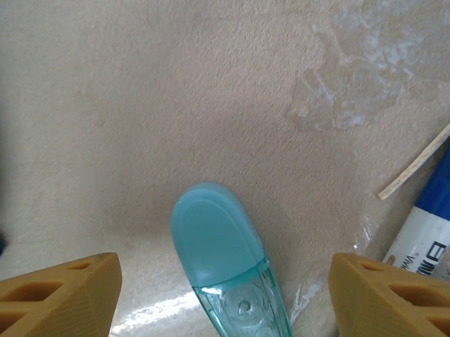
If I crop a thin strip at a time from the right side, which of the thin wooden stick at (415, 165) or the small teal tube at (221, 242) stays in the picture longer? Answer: the small teal tube
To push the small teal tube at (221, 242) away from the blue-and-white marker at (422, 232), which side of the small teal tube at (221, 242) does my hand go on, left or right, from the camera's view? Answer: right
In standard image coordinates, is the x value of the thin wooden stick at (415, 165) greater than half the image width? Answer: yes
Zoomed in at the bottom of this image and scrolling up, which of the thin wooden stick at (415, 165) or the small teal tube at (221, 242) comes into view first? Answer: the small teal tube
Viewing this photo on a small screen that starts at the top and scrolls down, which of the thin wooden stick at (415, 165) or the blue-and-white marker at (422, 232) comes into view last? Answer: the blue-and-white marker
